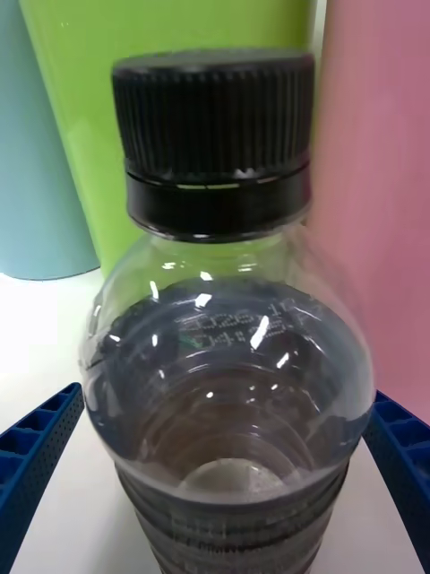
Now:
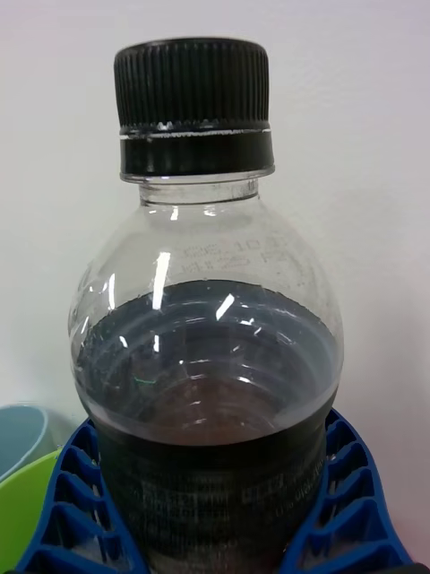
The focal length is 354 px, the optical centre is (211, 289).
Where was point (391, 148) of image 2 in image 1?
out of view
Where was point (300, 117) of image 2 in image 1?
out of view
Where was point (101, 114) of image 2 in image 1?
out of view
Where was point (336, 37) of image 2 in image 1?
out of view
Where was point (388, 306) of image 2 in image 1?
out of view
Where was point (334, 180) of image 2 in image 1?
out of view
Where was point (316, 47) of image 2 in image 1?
out of view
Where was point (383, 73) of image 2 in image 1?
out of view
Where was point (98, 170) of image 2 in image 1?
out of view
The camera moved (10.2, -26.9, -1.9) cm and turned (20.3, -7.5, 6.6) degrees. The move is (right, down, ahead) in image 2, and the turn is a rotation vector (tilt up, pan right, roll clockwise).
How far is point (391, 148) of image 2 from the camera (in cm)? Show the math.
Match in image 1: out of view, so can't triangulate
Estimated depth ≈ 21.9 cm
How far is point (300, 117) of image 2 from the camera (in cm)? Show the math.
Match in image 1: out of view, so can't triangulate
Estimated depth ≈ 22.8 cm
